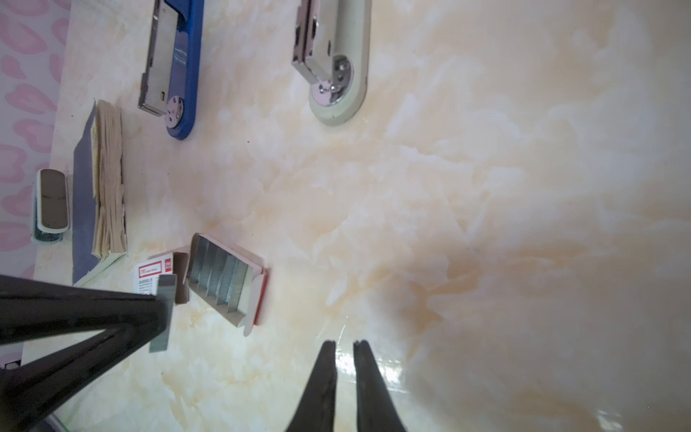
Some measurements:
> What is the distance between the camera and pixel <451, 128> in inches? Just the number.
5
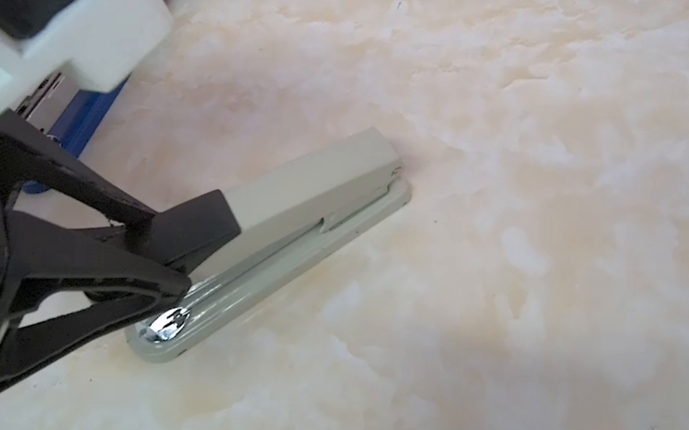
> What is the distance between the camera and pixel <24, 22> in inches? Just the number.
4
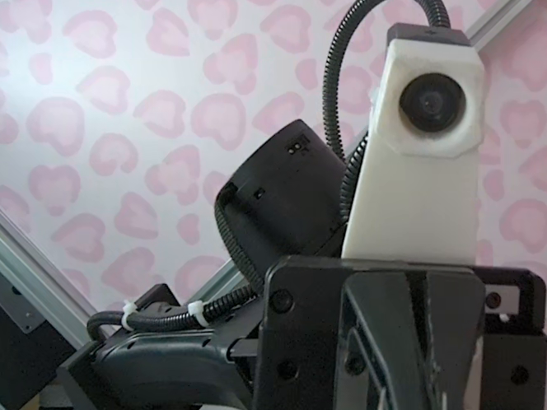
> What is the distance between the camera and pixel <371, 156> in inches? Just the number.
7
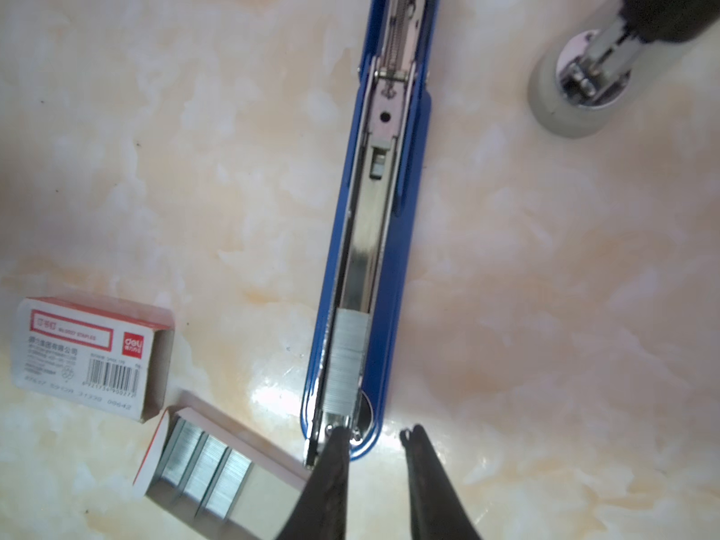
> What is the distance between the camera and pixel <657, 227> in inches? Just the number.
5
